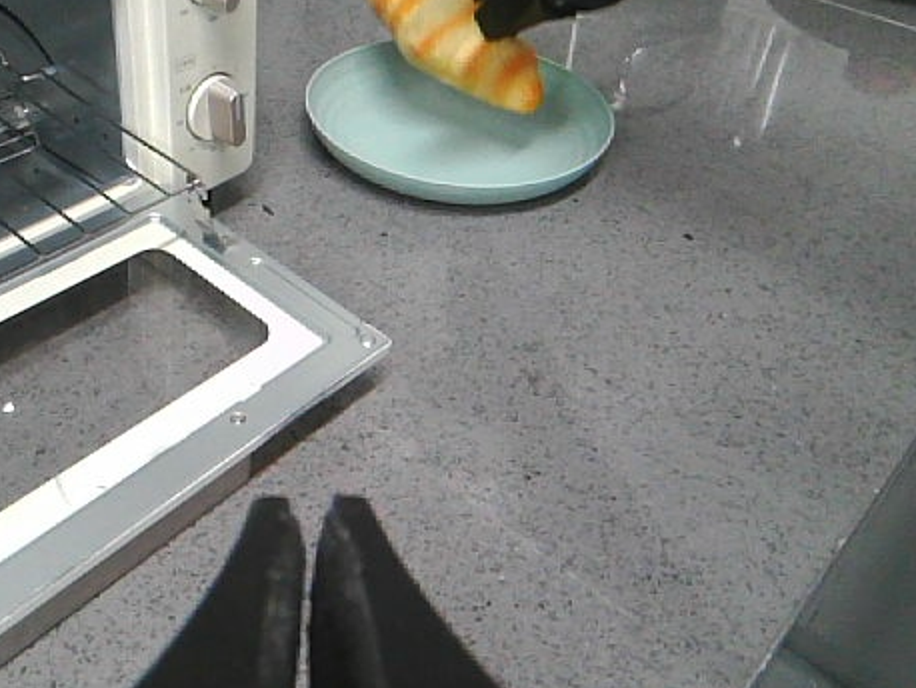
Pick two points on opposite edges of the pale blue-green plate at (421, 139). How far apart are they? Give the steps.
Actual size ≈ 19.2 cm
Edges: (306, 108), (606, 144)
Apparent size = √((606 − 306)² + (144 − 108)²) = 302 px
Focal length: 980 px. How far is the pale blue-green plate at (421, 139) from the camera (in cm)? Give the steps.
Depth = focal length × actual size / apparent size = 980 × 19.2 / 302 = 62.3 cm
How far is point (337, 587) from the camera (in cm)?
9.0
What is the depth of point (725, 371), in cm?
48.7
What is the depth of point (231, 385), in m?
0.418
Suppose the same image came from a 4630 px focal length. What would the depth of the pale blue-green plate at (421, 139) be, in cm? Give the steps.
Depth = focal length × actual size / apparent size = 4630 × 19.2 / 302 = 294.4 cm
